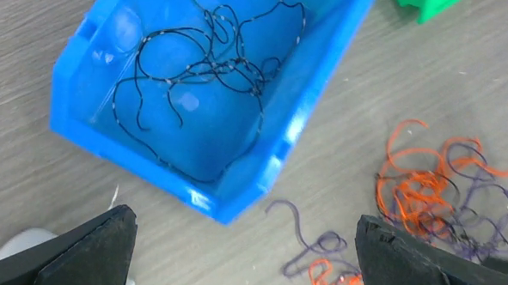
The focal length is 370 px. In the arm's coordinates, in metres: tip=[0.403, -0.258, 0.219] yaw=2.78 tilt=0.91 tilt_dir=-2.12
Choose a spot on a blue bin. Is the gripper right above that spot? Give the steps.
Blue bin: at (205, 143)
Spot straight below the gripper: (205, 200)
Offset right in the picture ≈ 0.006 m
Offset up in the picture ≈ 0.049 m
Picture right, in the arm's axes = (cos(yaw), sin(yaw)) = (cos(2.78), sin(2.78)) = (-0.935, 0.354)
Picture up, in the arm's axes = (-sin(yaw), cos(yaw)) = (-0.354, -0.935)
Move = offset right · picture right + offset up · picture up = 0.006 · (-0.935, 0.354) + 0.049 · (-0.354, -0.935) = (-0.023, -0.044) m
New position = tip + move = (0.403, -0.258) + (-0.023, -0.044) = (0.380, -0.302) m
Distance to move = √((-0.023)² + (-0.044)²) = 0.050 m
Lined up (within 0.02 m)? 0.050 ≥ 0.02, so no
